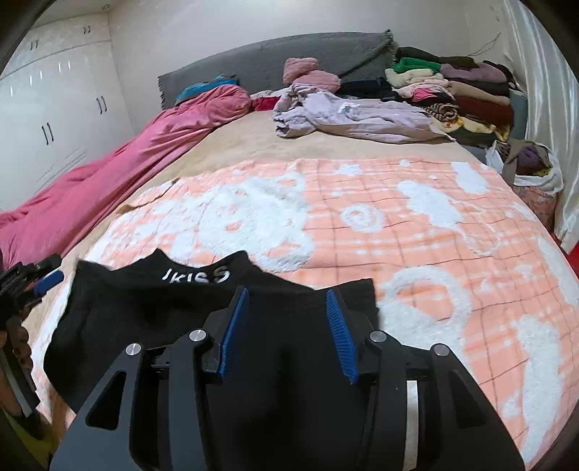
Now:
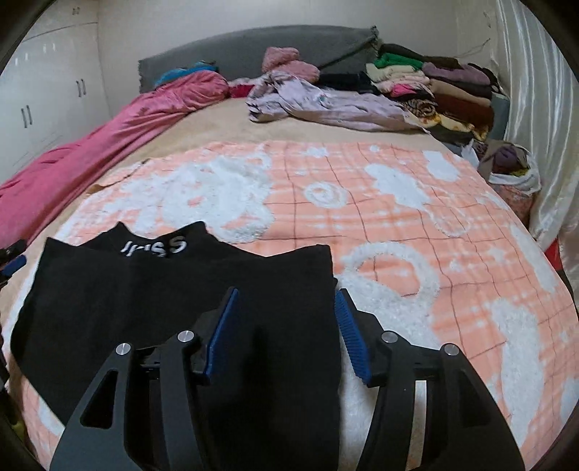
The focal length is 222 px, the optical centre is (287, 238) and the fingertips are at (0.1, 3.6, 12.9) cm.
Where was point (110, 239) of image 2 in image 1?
[148, 266]
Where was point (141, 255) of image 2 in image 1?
[183, 283]
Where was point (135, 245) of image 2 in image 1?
[176, 273]
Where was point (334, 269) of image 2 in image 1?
[376, 298]
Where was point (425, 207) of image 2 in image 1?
[457, 226]
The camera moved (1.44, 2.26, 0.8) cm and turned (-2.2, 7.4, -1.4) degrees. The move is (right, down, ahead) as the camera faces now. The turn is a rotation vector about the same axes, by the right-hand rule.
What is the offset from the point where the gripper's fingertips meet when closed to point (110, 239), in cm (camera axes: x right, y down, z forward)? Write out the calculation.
In image 1: (148, 266)
Lens distortion: too large to triangulate
Estimated depth ≈ 22.7 cm
Right of the camera ≈ -23.8 cm
Down from the camera ≈ 0.2 cm
From the fingertips = (right, down, depth) - fingertips = (-23.8, 0.2, 22.7) - (0.1, 3.6, 12.9) = (-23.9, -3.4, 9.8) cm
Between the fingers? no
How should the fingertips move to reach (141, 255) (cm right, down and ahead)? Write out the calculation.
In image 1: (183, 283)
Lens distortion: too large to triangulate
Estimated depth ≈ 19.8 cm
Right of the camera ≈ -15.5 cm
Down from the camera ≈ 1.8 cm
From the fingertips = (right, down, depth) - fingertips = (-15.5, 1.8, 19.8) - (0.1, 3.6, 12.9) = (-15.6, -1.8, 6.9) cm
Between the fingers? no
